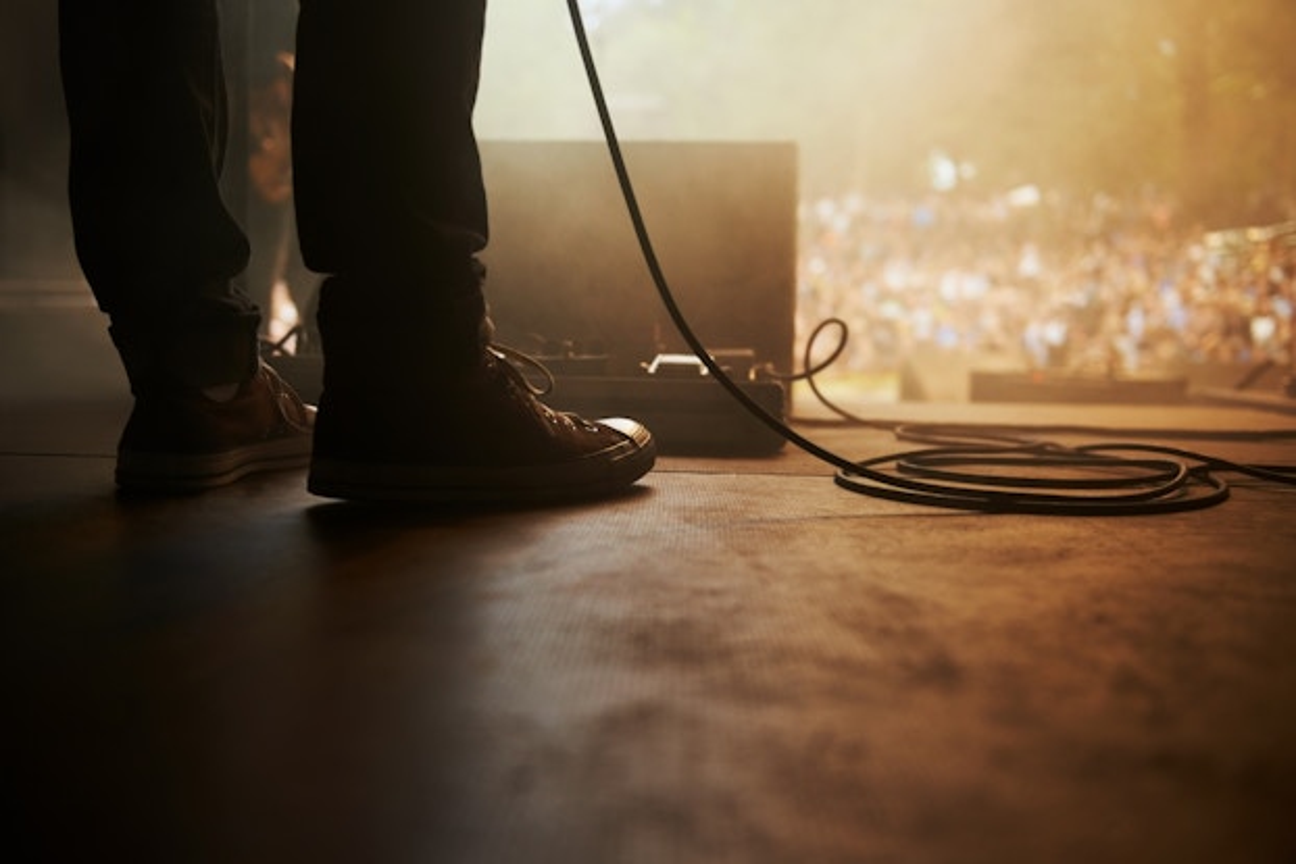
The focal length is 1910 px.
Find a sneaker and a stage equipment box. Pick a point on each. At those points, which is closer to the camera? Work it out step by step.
Sneaker: pixel (469, 444), depth ≈ 145.6 cm
Stage equipment box: pixel (603, 259), depth ≈ 271.4 cm
Depths: 145.6 < 271.4
Closer: sneaker
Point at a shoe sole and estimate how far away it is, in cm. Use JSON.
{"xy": [482, 479], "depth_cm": 145.7}
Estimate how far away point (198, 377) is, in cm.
155.1
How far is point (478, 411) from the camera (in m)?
1.453
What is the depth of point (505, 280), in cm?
273.4
